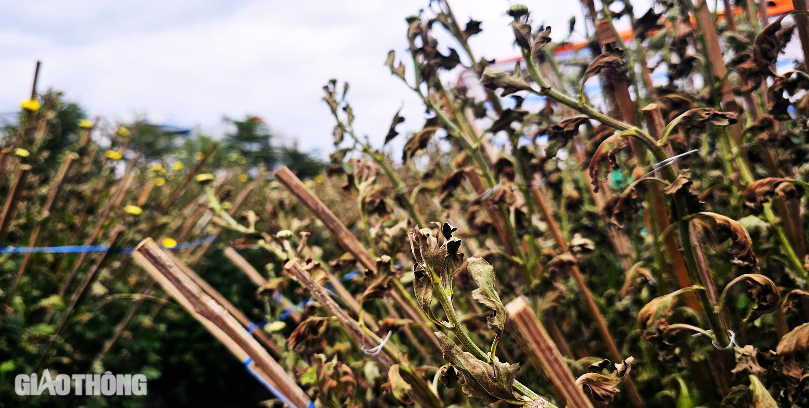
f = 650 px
**Question:** Quick check: how far is the white zip tie located at (666, 163) from the curled dead leaf located at (735, 239)?
**Answer:** 97 mm.

**Question:** Quick check: how far is the green leaf located at (479, 373) from the bamboo stake located at (348, 242)?
**Answer:** 453 mm.

**Question:** At what distance from the camera does the curled dead leaf located at (735, 239) appear?
**Answer:** 619 mm.

**Question:** Hey, how wide's the curled dead leaf located at (735, 239)?
**Answer:** 27 mm.

**Question:** Of the two, the bamboo stake located at (348, 242) and the green plant stem located at (663, 171), which is closest to the camera?
**Answer:** The green plant stem.

**Question:** Okay, and how long is the green leaf located at (479, 373)?
**Answer:** 73 mm.

**Question:** Order the green leaf located at (479, 373) and the white zip tie located at (666, 163) by distance to the camera: which is closest?
**Answer:** The green leaf.

